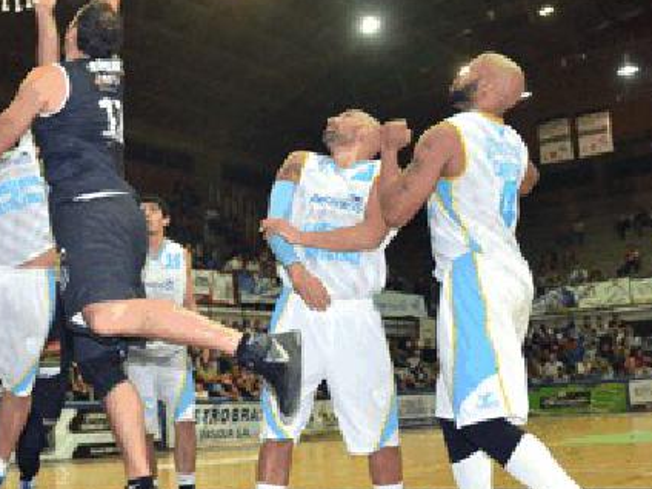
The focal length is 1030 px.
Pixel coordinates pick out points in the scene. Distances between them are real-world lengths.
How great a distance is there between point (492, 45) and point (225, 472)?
20493 mm

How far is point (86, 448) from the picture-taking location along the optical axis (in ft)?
53.6

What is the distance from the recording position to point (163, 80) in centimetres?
2775

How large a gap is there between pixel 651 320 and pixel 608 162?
21.8 feet

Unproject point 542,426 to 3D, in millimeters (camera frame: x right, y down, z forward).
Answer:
(4427, 3753, 21815)

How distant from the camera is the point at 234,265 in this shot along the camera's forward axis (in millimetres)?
27760

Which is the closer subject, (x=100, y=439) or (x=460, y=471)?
(x=460, y=471)

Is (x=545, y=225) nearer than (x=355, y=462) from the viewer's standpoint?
No

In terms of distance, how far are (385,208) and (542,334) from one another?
29.3 metres

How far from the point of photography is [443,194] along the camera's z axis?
4.70 meters

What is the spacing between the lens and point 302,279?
484 centimetres

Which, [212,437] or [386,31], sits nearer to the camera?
[212,437]

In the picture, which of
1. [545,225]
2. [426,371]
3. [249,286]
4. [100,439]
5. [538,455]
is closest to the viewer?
[538,455]

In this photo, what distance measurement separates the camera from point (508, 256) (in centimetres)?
465

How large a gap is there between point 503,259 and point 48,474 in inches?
380

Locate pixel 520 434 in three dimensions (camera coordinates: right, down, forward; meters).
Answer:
(0.80, 0.79, 4.38)

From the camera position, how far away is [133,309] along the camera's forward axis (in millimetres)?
4192

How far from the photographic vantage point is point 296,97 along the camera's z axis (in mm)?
31323

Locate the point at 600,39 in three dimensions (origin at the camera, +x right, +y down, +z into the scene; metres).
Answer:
(8.08, -6.08, 31.08)

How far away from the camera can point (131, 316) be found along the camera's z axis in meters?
4.18

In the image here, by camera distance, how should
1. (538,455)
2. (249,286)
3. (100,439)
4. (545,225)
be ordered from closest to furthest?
1. (538,455)
2. (100,439)
3. (249,286)
4. (545,225)

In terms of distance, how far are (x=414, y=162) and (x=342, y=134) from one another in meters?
0.82

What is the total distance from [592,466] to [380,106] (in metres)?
22.1
